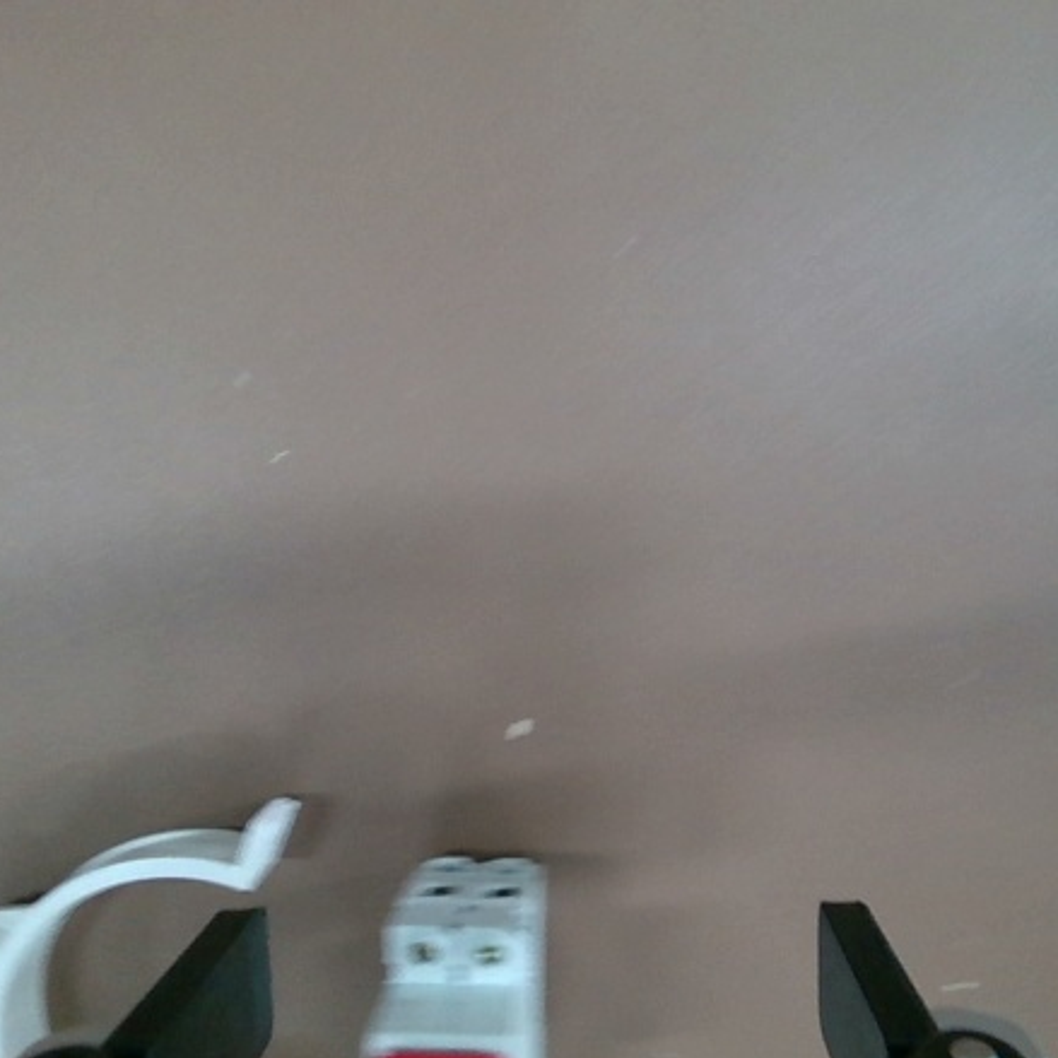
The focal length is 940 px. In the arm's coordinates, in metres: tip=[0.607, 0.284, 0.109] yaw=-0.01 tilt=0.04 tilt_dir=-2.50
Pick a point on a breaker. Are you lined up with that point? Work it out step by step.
Breaker: at (461, 998)
Where the gripper would land: (577, 731)
Error right in the image ≈ -0.028 m
Error up in the image ≈ -0.057 m
Image right, in the arm's axes = (cos(yaw), sin(yaw)) = (cos(-0.01), sin(-0.01)) = (1.000, -0.010)
Image up, in the arm's axes = (-sin(yaw), cos(yaw)) = (0.010, 1.000)
Move = error right · image right + error up · image up = -0.028 · (1.000, -0.010) + (-0.057) · (0.010, 1.000) = (-0.029, -0.057) m
Goal = tip + move = (0.607, 0.284) + (-0.029, -0.057) = (0.578, 0.227) m
Length of the move = √((-0.029)² + (-0.057)²) = 0.064 m
Lined up (within 0.02 m)? 0.064 ≥ 0.02, so no
